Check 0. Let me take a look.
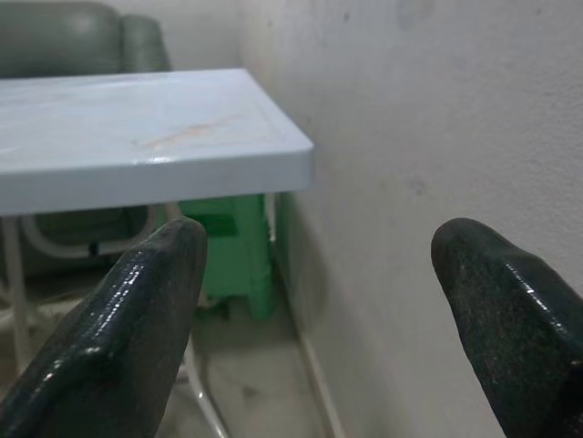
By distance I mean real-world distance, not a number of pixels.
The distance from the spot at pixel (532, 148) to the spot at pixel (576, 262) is 8.4 cm.
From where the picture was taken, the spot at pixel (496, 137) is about 29.4 cm away.
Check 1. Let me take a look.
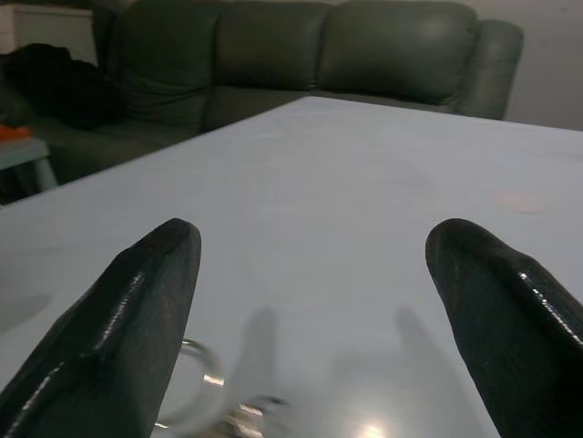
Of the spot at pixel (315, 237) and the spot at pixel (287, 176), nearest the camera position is the spot at pixel (315, 237).
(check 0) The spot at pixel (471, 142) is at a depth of 32.2 cm.
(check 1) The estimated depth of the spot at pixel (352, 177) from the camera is 39.8 cm.
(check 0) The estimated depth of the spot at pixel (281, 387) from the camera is 92.7 cm.
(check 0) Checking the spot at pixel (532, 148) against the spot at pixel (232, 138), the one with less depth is the spot at pixel (532, 148).
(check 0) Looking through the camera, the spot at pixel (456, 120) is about 33.8 cm away.
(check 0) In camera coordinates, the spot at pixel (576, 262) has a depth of 24.1 cm.
